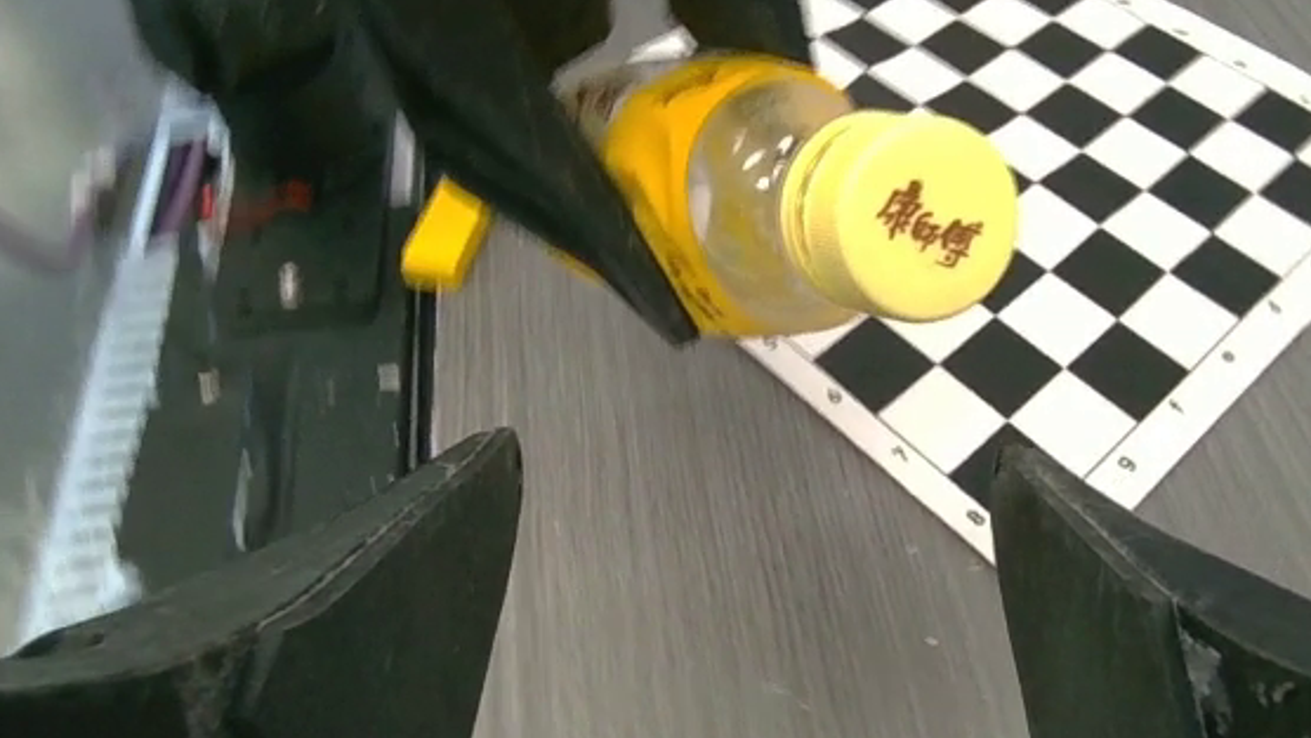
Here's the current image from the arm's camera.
**Question:** Measuring x from the photo's centre, increasing to the left, is the yellow cap at (899, 203)'s horizontal error positive or negative?
**Answer:** Negative

**Question:** If this image were split down the middle into two tiles, which tile would lack the yellow cap at (899, 203), right or left?
**Answer:** Left

